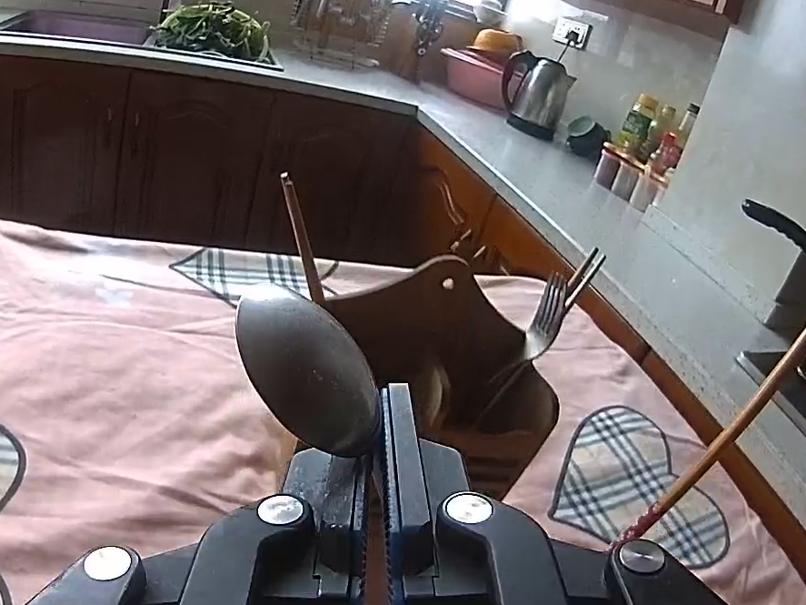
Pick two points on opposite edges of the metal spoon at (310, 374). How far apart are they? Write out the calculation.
Physical size ~ 3.6 cm
Edge pixels: (249, 289), (367, 451)
Size in the image = sqrt((367 - 249)**2 + (451 - 289)**2) = 200 px
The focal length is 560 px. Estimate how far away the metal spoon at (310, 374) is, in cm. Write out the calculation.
Depth = focal length * physical size / size in the image = 560 * 3.6 / 200 = 10.1 cm
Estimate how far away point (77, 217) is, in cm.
130.0
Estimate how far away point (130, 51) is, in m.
1.152
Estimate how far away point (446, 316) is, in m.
0.337
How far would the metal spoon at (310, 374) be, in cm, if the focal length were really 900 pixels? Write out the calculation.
Depth = focal length * physical size / size in the image = 900 * 3.6 / 200 = 16.2 cm
